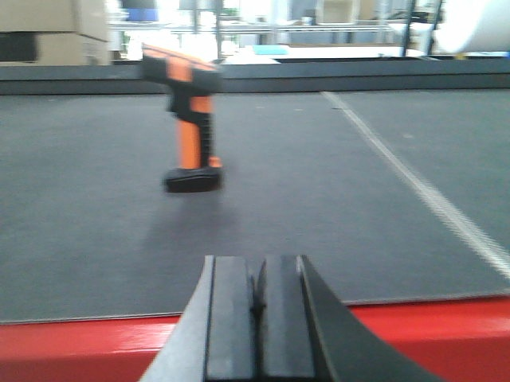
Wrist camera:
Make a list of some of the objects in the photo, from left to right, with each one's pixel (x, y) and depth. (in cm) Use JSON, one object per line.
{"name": "cardboard box", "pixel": [52, 48], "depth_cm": 107.8}
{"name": "cardboard box", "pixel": [87, 17], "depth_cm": 115.5}
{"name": "orange black cordless drill", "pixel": [192, 81], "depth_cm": 42.8}

